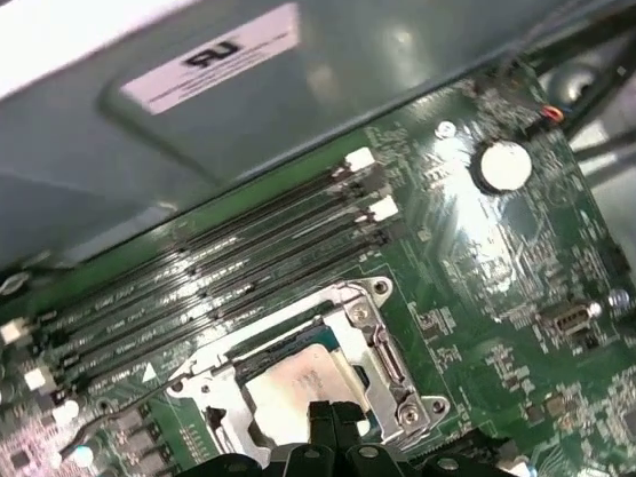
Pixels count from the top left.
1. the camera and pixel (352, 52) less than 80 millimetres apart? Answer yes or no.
no
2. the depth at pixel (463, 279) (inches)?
7.5 inches
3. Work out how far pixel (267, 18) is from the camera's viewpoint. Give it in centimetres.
7.2 centimetres
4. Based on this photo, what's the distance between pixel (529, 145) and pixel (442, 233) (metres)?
0.051 metres
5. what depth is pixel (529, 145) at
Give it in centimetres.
19.0 centimetres
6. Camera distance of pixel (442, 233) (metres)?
0.189 metres
